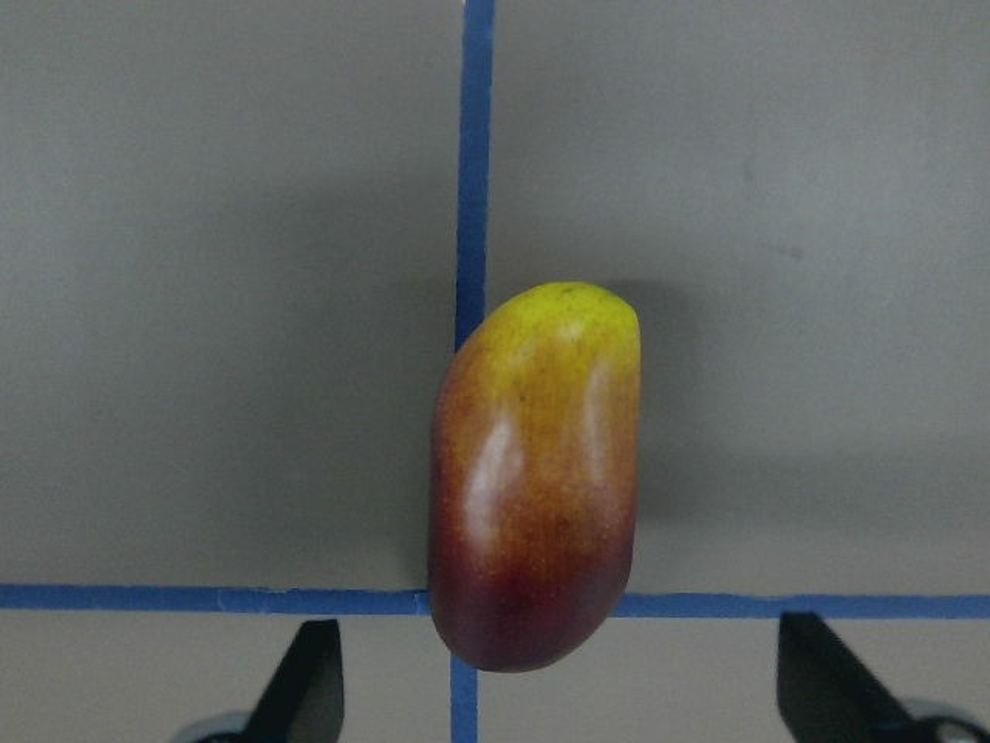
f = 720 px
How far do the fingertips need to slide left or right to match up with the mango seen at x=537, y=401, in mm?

Left 3 mm

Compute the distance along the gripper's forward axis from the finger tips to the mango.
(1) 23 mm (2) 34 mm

(2)

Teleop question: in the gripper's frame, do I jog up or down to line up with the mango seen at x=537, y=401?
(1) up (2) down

(1)

